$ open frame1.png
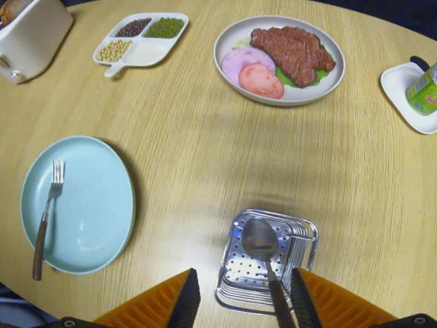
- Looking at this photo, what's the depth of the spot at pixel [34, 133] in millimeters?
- Estimated at 371 millimetres.
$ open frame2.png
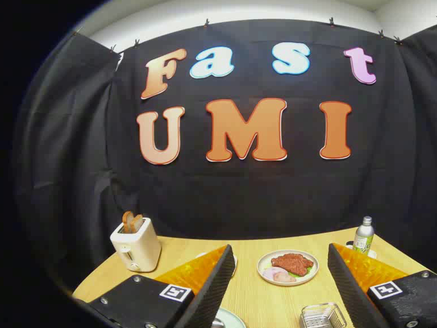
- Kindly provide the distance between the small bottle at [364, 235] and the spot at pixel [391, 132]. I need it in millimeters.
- Straight line: 654 millimetres.
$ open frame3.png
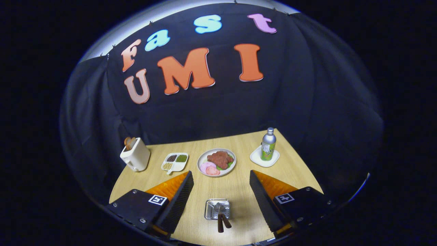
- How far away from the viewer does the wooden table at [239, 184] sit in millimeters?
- Its depth is about 417 millimetres.
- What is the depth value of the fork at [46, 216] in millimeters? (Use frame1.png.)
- It's 301 millimetres away.
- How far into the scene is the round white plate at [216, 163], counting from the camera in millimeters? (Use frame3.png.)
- The camera is 537 millimetres from the round white plate at [216, 163].
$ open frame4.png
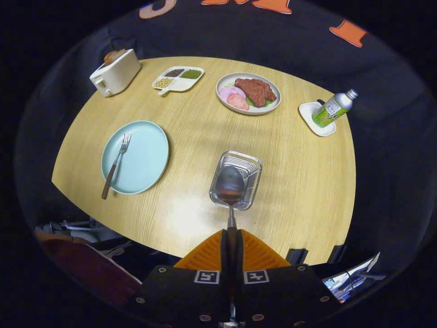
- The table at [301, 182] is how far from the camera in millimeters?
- 342 millimetres from the camera.
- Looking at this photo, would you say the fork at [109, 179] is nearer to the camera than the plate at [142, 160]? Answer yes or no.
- Yes.
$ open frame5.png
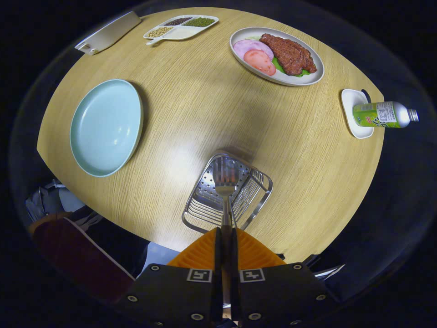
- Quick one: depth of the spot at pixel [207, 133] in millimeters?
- Approximately 243 millimetres.
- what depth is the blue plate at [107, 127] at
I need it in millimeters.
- It's 228 millimetres away.
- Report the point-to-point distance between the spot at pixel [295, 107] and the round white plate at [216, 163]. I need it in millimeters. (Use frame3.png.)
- Looks like 711 millimetres.
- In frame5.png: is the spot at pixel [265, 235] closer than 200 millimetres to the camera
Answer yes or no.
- No.
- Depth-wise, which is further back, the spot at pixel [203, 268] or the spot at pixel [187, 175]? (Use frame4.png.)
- It's the spot at pixel [187, 175].
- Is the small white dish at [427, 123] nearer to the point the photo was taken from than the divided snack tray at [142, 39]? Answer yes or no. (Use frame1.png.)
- Yes.
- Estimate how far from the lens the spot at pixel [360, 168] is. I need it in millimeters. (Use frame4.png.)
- Maybe 369 millimetres.
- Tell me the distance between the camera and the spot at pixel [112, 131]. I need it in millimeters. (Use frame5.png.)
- Approximately 230 millimetres.
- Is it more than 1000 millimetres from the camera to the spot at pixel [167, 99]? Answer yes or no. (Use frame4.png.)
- No.
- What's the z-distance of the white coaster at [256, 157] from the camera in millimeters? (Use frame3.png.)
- It's about 537 millimetres away.
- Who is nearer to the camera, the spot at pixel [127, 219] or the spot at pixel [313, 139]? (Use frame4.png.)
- The spot at pixel [127, 219], by the look of it.
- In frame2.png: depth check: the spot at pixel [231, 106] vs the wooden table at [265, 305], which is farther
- The spot at pixel [231, 106], it's more distant.
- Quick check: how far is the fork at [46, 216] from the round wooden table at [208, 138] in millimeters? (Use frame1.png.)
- Roughly 270 millimetres.
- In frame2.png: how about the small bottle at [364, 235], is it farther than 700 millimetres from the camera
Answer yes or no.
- No.
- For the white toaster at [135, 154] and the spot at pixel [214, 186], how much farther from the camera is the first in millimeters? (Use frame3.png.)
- 66 millimetres behind.
